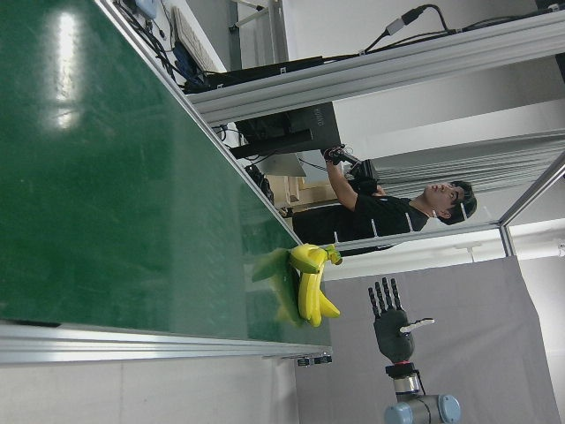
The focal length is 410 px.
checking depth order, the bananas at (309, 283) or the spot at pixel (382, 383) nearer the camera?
The bananas at (309, 283)

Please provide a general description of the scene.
The photo, which appears turned on its side, shows a workspace with a glossy green tabletop on which yellow bananas rest. Metal framing, cables and robotic hardware surround the table, and a person in dark clothing is in the background.

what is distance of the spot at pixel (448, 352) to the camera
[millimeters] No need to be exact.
Roughly 1532mm

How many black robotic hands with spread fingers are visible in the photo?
One black robotic hand is visible.

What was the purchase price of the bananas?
The photo does not show their price.

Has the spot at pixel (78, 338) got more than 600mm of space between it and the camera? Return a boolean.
False

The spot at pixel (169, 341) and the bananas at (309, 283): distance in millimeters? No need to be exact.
Roughly 629mm

